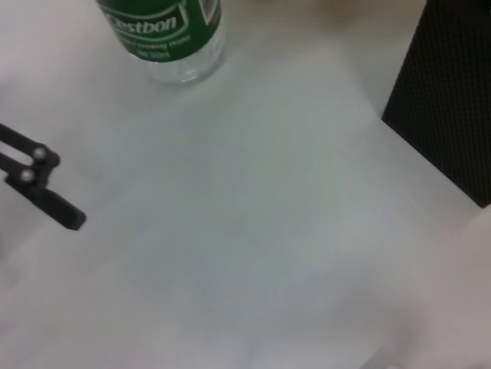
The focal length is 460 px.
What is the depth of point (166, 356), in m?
0.233
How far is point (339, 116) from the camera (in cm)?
26.3
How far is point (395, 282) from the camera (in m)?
0.233
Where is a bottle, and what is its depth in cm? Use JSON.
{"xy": [174, 38], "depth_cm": 23.5}
